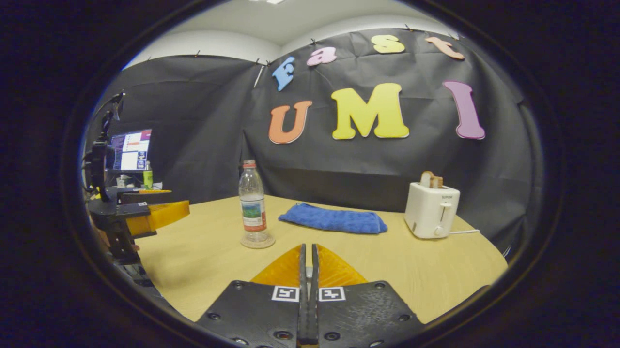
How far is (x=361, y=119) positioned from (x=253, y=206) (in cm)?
66.0

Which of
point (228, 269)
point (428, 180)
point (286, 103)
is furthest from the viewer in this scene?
point (286, 103)

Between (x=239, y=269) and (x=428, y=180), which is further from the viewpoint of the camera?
(x=428, y=180)

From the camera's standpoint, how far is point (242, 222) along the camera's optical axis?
20.41 inches

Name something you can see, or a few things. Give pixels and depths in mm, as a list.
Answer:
- bottle (254, 212): 354 mm

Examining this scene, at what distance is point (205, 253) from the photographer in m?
0.282

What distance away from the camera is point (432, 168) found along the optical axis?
506mm

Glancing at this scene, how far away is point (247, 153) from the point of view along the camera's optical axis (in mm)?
1297

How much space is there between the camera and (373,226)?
0.444m

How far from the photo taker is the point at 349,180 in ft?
2.497

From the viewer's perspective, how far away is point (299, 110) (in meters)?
0.921

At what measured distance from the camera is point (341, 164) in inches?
30.46

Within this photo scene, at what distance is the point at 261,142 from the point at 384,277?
121.6cm

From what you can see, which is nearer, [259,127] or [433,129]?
[433,129]

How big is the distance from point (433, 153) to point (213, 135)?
1497 millimetres

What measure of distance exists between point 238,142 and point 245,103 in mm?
465

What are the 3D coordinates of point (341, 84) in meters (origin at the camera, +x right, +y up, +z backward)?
(0.191, 0.670, -0.700)

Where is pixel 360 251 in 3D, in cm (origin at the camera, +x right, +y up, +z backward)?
(12.6, -16.9, -33.8)
